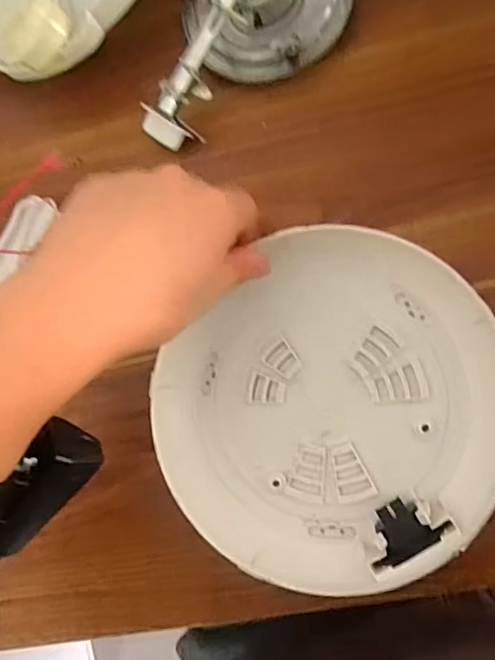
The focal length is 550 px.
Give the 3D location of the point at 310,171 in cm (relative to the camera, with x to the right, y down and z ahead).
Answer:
(4.2, -10.4, 36.1)

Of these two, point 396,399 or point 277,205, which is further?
point 277,205

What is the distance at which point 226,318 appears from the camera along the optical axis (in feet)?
1.147

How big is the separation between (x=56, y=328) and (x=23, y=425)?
42 millimetres

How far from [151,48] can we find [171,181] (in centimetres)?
18.8

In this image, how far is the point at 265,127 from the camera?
14.50 inches

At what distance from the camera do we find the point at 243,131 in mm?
370

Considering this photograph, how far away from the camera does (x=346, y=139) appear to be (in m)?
0.357

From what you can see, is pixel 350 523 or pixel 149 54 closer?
pixel 350 523

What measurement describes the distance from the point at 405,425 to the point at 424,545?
0.067 m

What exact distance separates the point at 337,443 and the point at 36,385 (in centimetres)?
18.3

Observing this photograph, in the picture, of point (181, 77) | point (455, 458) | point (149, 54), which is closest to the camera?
point (455, 458)

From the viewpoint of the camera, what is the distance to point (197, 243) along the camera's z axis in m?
0.253

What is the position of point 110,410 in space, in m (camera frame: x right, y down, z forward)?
(-0.093, 0.055, 0.374)

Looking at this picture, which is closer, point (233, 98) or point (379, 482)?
point (379, 482)

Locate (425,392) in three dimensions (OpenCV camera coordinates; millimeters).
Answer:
(105, 37, 322)

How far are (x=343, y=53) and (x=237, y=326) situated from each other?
19.2 cm

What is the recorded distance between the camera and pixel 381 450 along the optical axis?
0.326 m

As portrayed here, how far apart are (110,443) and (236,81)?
25.8cm

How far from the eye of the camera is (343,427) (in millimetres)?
331

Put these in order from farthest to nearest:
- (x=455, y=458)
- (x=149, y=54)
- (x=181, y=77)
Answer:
(x=149, y=54)
(x=181, y=77)
(x=455, y=458)

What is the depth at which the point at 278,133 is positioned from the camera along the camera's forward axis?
367 millimetres

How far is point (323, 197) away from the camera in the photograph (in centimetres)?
35.7
